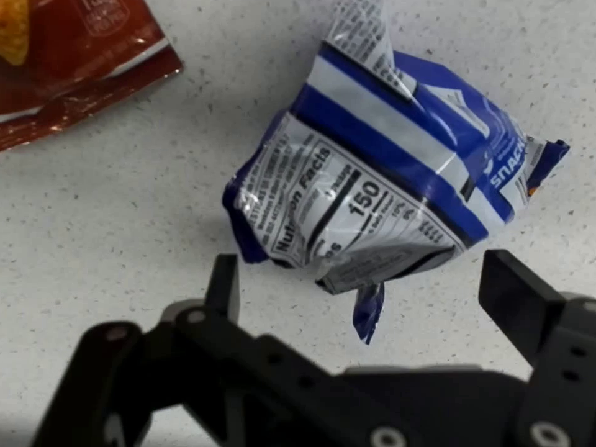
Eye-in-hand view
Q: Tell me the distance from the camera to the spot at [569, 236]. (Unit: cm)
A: 23.7
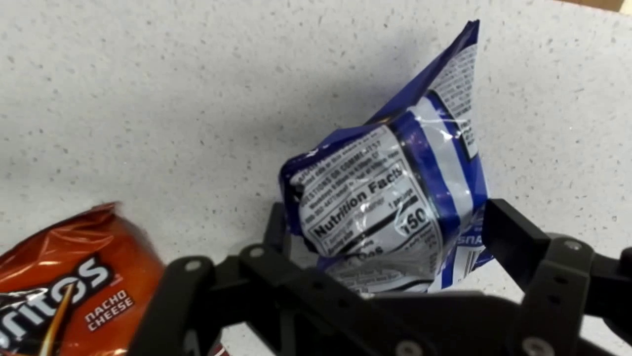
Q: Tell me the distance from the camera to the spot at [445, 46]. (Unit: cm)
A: 18.0
